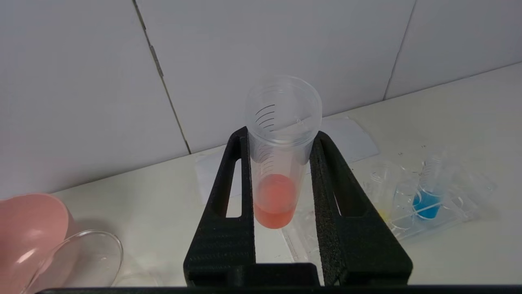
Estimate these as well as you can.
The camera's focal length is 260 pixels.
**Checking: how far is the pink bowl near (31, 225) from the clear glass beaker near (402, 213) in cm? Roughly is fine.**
about 50 cm

